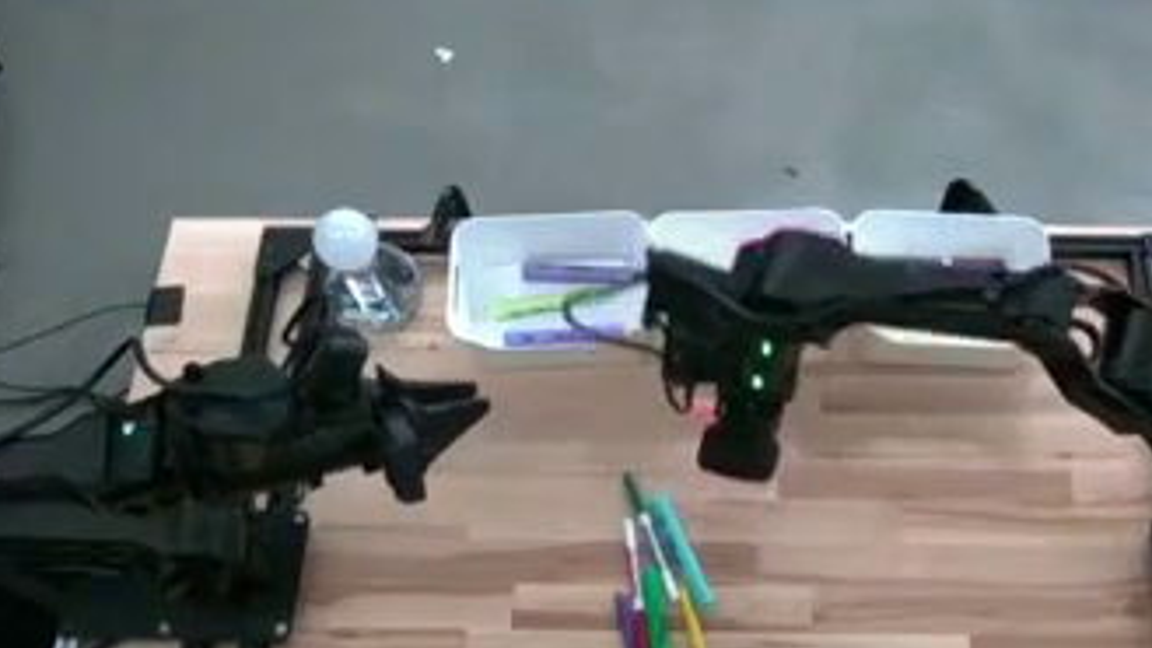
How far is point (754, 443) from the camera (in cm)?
94.0
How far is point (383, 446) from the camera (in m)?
0.777
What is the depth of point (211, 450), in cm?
74.5
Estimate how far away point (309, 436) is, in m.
0.810
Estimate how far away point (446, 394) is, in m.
0.897
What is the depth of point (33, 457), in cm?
76.9
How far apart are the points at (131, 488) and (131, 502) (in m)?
0.015
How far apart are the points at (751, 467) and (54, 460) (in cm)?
51.4
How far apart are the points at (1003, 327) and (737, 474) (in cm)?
27.9
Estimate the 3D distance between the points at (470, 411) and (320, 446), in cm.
11.6
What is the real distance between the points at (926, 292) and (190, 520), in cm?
61.2
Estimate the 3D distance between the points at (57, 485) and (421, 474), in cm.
24.4
